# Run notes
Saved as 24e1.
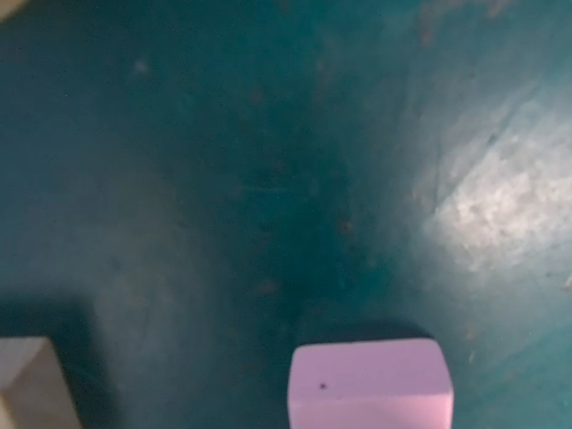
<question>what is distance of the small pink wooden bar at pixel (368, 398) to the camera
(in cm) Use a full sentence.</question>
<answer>The small pink wooden bar at pixel (368, 398) has a depth from the camera of 7 centimetres.</answer>
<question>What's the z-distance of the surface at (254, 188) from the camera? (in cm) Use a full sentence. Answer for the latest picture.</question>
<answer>The surface at (254, 188) lies at roughly 7 centimetres from the camera.</answer>
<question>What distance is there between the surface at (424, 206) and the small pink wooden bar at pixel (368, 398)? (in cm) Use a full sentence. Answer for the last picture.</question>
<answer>The surface at (424, 206) and the small pink wooden bar at pixel (368, 398) are 3 centimetres apart.</answer>
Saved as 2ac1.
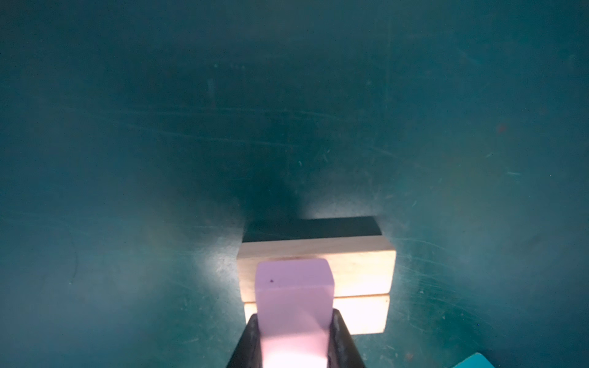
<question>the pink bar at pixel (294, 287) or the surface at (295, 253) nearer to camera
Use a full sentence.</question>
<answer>Between the surface at (295, 253) and the pink bar at pixel (294, 287), the nearer to the camera turns out to be the pink bar at pixel (294, 287).</answer>
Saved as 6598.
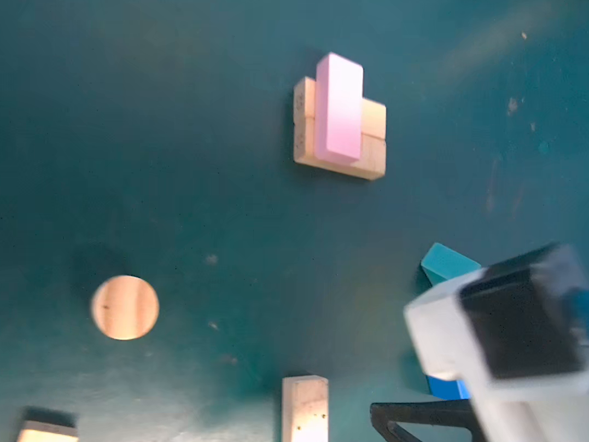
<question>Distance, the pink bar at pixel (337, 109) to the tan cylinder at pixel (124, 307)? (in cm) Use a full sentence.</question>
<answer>The actual distance between the pink bar at pixel (337, 109) and the tan cylinder at pixel (124, 307) is close to 18 centimetres.</answer>
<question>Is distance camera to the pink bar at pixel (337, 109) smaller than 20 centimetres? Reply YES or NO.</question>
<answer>NO</answer>
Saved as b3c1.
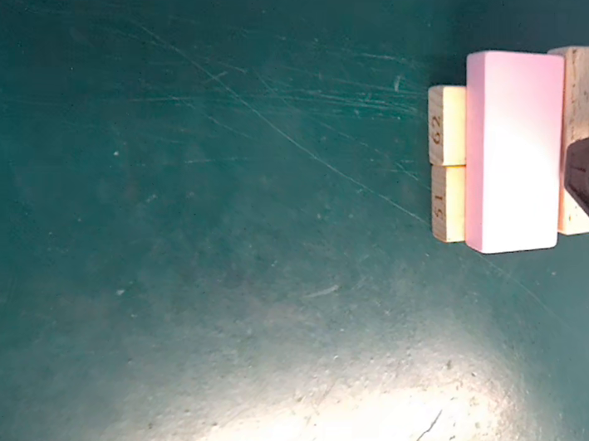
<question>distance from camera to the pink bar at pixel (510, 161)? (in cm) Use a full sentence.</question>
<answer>The z-distance from the camera to the pink bar at pixel (510, 161) is 17 centimetres.</answer>
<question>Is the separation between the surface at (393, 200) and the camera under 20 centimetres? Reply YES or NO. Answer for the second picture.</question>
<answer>YES</answer>
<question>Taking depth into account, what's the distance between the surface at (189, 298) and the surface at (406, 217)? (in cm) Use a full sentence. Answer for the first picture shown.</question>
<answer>From the surface at (189, 298) to the surface at (406, 217) it is 4 centimetres.</answer>
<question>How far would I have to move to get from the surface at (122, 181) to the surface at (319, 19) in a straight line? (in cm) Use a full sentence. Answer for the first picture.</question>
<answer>A straight line from the surface at (122, 181) to the surface at (319, 19) would be 4 centimetres long.</answer>
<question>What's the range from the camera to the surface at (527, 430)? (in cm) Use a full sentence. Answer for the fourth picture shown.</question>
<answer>The picture puts the surface at (527, 430) at a depth of 22 centimetres.</answer>
